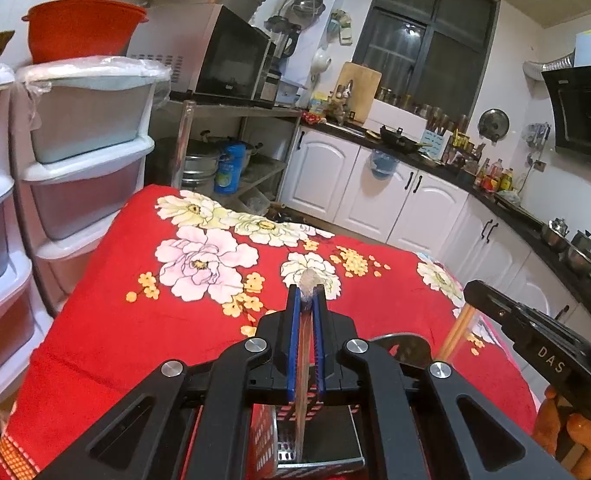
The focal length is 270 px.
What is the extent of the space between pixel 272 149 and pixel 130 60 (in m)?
1.426

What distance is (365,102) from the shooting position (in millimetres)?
1906

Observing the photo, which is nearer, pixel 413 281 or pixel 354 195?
pixel 413 281

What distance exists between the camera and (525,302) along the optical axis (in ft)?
2.489

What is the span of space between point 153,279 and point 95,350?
0.146 m

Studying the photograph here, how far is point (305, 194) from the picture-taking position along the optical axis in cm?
183.6

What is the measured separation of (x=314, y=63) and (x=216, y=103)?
137.9 centimetres

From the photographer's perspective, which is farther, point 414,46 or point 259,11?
point 414,46

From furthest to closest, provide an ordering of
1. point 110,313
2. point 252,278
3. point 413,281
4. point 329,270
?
1. point 413,281
2. point 329,270
3. point 252,278
4. point 110,313

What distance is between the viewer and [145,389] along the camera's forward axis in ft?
0.191

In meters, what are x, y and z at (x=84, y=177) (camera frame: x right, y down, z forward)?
(-0.380, -0.107, 0.360)

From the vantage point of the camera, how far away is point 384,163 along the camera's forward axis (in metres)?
1.556

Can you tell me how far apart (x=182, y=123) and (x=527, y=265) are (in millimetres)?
1334

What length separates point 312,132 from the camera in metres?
1.626

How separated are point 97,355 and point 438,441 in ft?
1.049

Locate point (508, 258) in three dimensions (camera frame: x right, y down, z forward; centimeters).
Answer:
(99.8, 9.6, 96.4)

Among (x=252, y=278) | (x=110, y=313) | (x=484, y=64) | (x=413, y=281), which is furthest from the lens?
(x=484, y=64)

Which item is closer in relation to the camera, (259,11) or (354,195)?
(259,11)

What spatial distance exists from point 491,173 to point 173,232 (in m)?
2.153

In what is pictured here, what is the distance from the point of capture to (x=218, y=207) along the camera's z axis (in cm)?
55.4

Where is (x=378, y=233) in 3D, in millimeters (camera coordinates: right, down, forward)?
(588, -43, 1834)

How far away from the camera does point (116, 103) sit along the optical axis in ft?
1.253

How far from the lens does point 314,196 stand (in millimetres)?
1828
